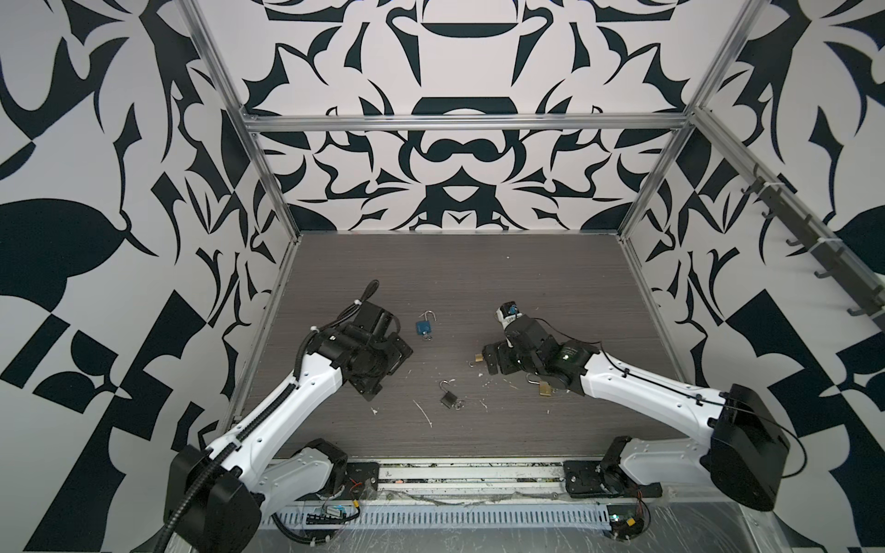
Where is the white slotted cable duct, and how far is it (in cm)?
(292, 519), 71.3 cm
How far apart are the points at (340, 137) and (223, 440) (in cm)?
82.9
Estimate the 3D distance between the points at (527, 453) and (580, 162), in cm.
83.6
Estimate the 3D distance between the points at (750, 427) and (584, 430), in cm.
40.7
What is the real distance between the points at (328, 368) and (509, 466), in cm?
51.4
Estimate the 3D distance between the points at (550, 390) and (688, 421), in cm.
44.0
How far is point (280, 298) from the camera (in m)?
1.092
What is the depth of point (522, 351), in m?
0.654
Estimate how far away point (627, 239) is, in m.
1.292
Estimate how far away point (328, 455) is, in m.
0.656
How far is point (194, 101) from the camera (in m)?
0.801
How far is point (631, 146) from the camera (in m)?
1.038
